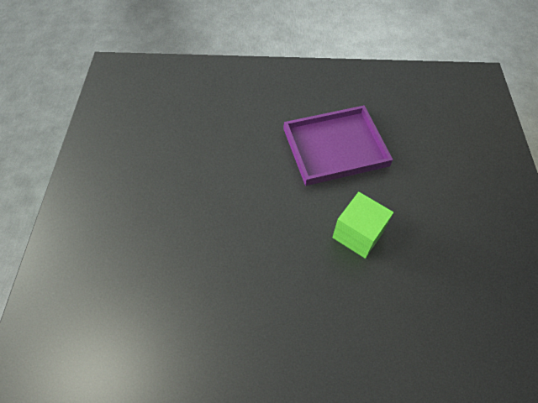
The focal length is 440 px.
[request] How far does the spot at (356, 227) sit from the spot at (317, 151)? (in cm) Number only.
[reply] 12.8
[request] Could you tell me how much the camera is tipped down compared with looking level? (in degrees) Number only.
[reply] 59
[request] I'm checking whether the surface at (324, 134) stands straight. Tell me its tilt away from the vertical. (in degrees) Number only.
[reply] 90
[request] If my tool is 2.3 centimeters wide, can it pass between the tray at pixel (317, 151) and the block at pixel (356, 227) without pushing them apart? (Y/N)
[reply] Y.
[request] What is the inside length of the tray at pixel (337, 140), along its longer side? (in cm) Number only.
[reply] 9.6
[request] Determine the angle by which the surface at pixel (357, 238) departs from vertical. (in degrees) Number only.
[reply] 0
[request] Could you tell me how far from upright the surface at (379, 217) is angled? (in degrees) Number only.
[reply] 90
